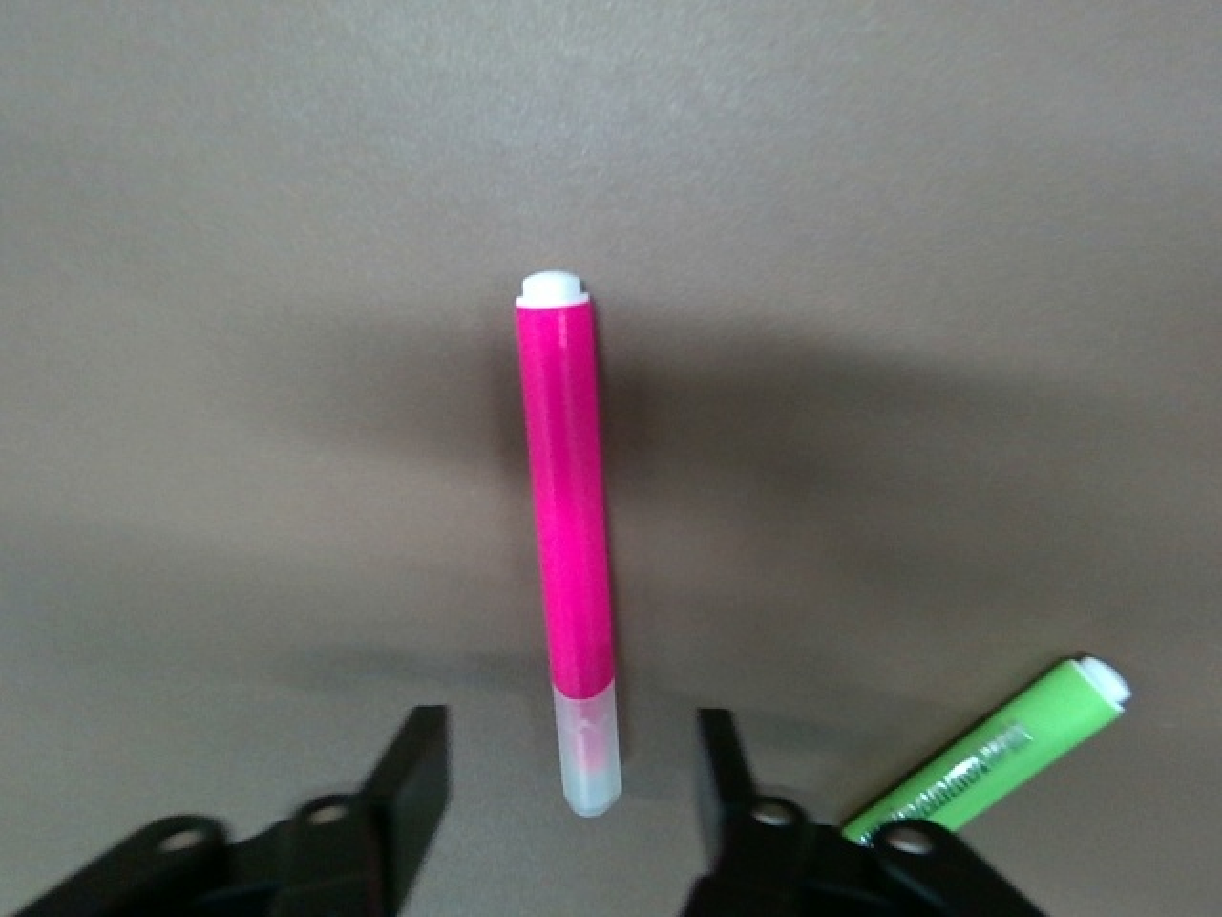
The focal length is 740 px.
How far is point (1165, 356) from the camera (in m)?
0.157
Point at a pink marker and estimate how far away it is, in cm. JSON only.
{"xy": [554, 306], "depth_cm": 14.7}
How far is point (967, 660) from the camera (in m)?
0.183
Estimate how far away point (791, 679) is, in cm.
18.6
